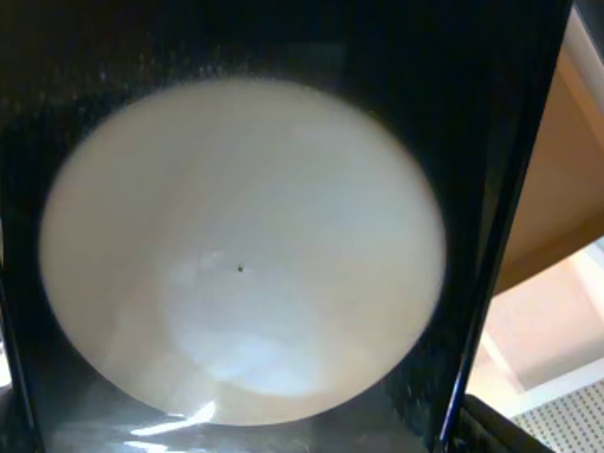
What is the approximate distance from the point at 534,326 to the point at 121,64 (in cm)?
266.1

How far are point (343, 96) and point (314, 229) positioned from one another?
0.69 inches

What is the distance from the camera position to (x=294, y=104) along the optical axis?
0.216ft

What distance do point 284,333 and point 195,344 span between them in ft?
0.044

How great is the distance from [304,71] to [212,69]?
0.036ft

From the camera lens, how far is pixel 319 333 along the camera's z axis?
80 millimetres

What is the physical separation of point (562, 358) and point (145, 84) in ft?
9.055

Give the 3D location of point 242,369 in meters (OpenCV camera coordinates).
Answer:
(-0.009, 0.022, 0.082)

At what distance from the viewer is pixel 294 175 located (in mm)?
70

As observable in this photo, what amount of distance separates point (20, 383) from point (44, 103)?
45 mm

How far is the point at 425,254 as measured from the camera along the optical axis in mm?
76

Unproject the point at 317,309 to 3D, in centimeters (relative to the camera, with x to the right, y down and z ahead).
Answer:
(0.2, 1.2, 7.8)

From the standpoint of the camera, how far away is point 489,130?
0.229 feet

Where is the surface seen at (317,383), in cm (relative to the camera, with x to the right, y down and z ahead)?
(0.2, 2.4, 8.4)

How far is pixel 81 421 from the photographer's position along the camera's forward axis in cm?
8.5

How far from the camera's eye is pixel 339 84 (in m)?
0.066

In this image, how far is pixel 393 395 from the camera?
87 mm

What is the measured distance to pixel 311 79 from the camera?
6.5 cm
